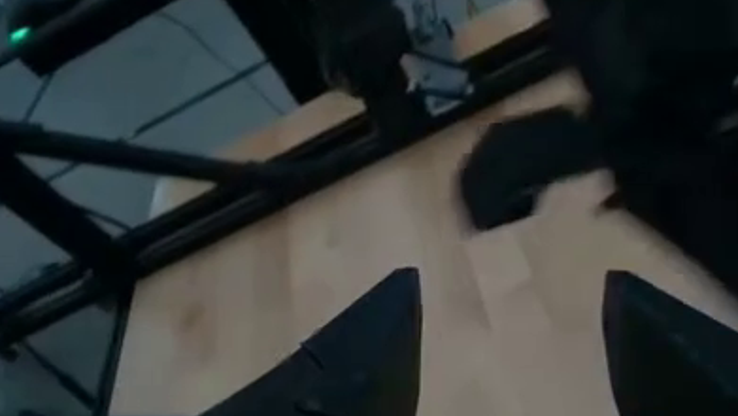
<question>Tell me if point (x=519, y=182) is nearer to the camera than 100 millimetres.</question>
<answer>no</answer>
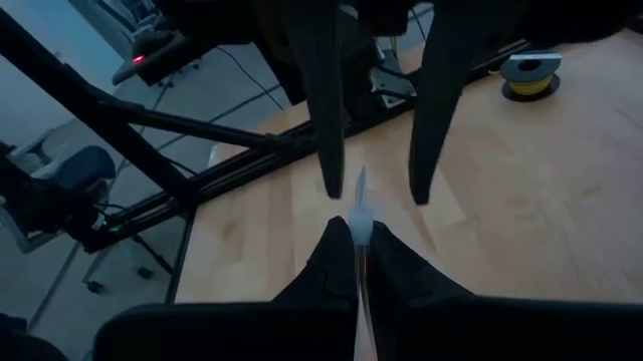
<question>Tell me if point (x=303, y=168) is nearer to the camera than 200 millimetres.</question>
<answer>no</answer>
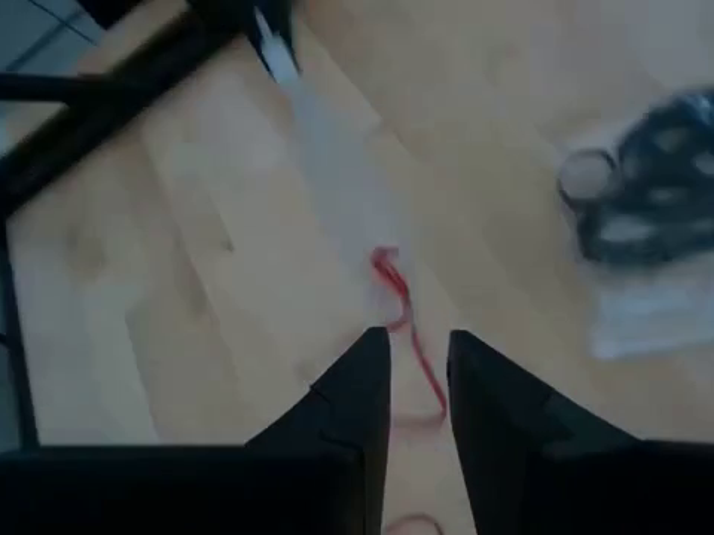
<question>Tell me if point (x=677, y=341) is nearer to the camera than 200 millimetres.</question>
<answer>no</answer>
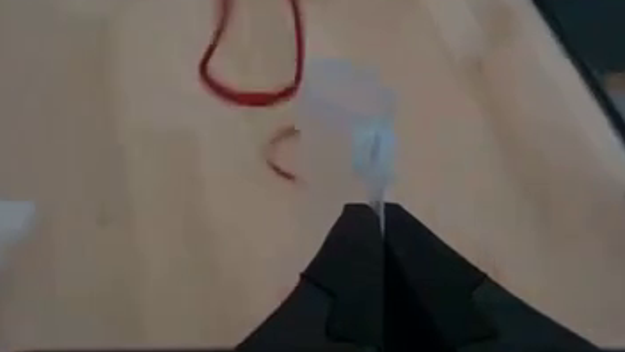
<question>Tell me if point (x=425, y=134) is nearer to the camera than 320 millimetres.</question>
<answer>no</answer>
